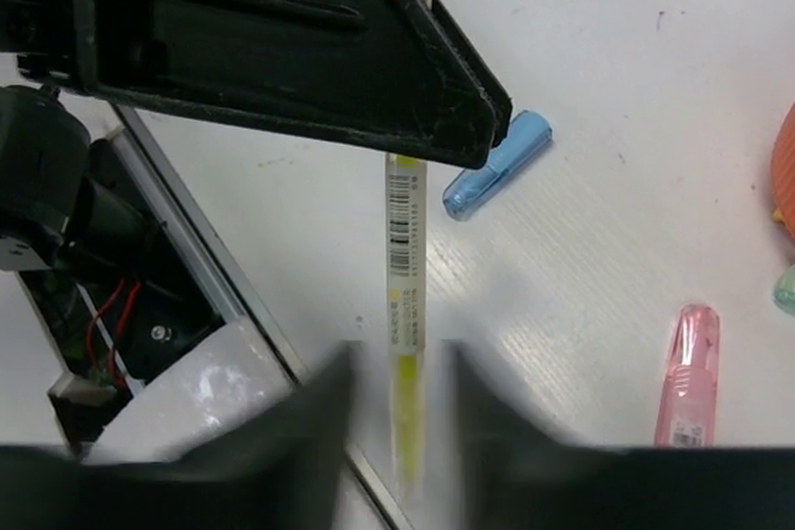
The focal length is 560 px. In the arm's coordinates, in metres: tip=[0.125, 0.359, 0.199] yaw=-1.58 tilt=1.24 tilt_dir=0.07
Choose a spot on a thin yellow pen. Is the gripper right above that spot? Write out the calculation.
Thin yellow pen: pixel (407, 304)
Spot straight below the gripper: (401, 355)
Error right in the picture: about 0.005 m
Error up in the picture: about 0.009 m
Picture right, in the arm's axes = (cos(yaw), sin(yaw)) = (cos(-1.58), sin(-1.58)) = (-0.009, -1.000)
Picture up, in the arm's axes = (-sin(yaw), cos(yaw)) = (1.000, -0.009)
Move = error right * picture right + error up * picture up = 0.005 * (-0.009, -1.000) + 0.009 * (1.000, -0.009) = (0.009, -0.005) m
New position = tip + move = (0.125, 0.359) + (0.009, -0.005) = (0.134, 0.354) m
Distance to move = sqrt(0.009^2 + (-0.005)^2) = 0.010 m
Lined up (within 0.02 m)? 0.010 < 0.02, so yes
